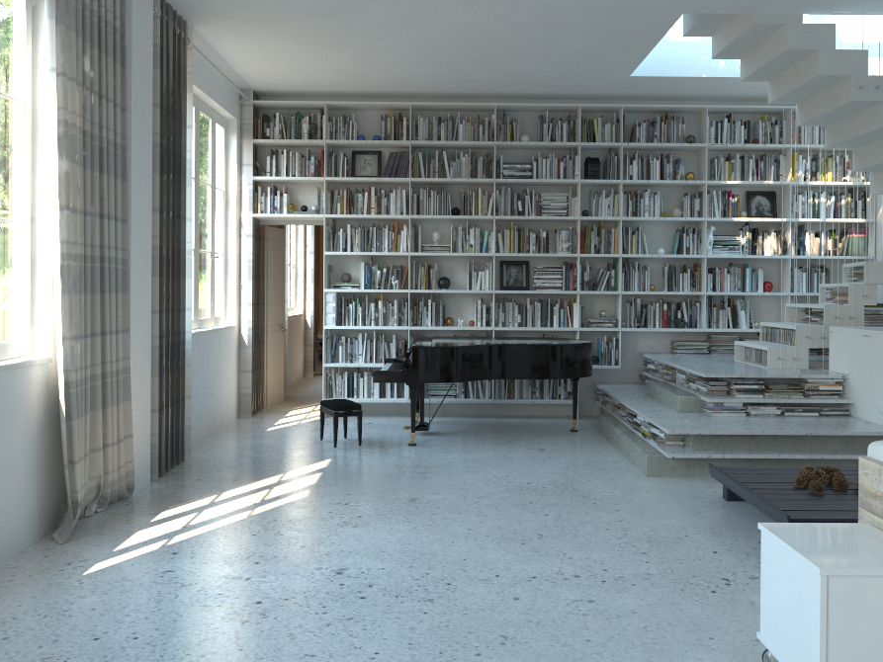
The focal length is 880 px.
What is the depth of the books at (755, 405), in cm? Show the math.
Opposite edges: (744, 405), (777, 406)
Physical span ≈ 24.8 cm
Span in pixels = √((777 − 744)² + (406 − 405)²) = 33 px
Distance from the camera = focal length × physical span ÷ span in pixels = 880 × 24.8 ÷ 33 = 661.3 cm
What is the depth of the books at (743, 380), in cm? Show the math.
Opposite edges: (728, 380), (763, 380)
Physical span ≈ 27.1 cm
Span in pixels = 763 − 728 = 35 px
Distance from the camera = focal length × physical span ÷ span in pixels = 880 × 27.1 ÷ 35 = 681.4 cm
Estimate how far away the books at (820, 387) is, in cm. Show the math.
Opposite edges: (803, 386), (842, 387)
Physical span ≈ 31.0 cm
Span in pixels = √((842 − 803)² + (387 − 386)²) = 39 px
Distance from the camera = focal length × physical span ÷ span in pixels = 880 × 31.0 ÷ 39 = 699.5 cm
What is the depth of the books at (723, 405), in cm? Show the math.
Opposite edges: (704, 405), (742, 405)
Physical span ≈ 29.4 cm
Span in pixels = 742 − 704 = 38 px
Distance from the camera = focal length × physical span ÷ span in pixels = 880 × 29.4 ÷ 38 = 680.8 cm
